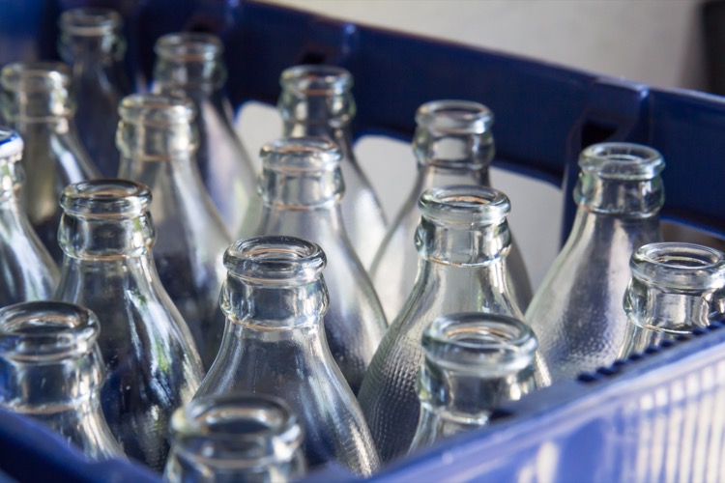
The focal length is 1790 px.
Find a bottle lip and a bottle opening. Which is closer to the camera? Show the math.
Bottle lip: at (238, 429), depth ≈ 38.9 cm
Bottle opening: at (105, 198), depth ≈ 50.5 cm
Comparison: 38.9 < 50.5
Answer: bottle lip
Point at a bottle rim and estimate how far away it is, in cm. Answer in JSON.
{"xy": [275, 261], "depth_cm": 46.1}
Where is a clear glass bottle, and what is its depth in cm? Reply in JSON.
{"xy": [128, 313], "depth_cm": 51.5}
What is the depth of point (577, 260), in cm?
57.0
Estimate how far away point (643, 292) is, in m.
0.484
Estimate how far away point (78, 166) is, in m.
0.650
